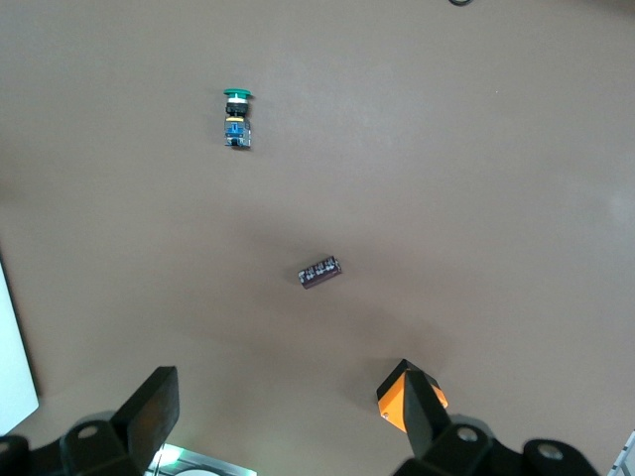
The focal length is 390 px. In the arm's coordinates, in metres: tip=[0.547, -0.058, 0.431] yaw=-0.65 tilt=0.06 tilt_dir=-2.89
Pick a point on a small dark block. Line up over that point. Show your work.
Small dark block: pixel (324, 270)
Going straight down, the gripper lands at: (321, 231)
Error right in the picture ≈ 0.005 m
Error up in the picture ≈ -0.056 m
Picture right, in the arm's axes = (cos(yaw), sin(yaw)) = (cos(-0.65), sin(-0.65)) = (0.796, -0.605)
Picture up, in the arm's axes = (-sin(yaw), cos(yaw)) = (0.605, 0.796)
Move = error right × picture right + error up × picture up = 0.005 × (0.796, -0.605) + (-0.056) × (0.605, 0.796) = (-0.030, -0.048) m
Target = tip + move = (0.547, -0.058) + (-0.030, -0.048) = (0.517, -0.106) m
Distance to move = √((-0.030)² + (-0.048)²) = 0.057 m
Lined up before the move (within 0.02 m)? 0.057 ≥ 0.02, so no
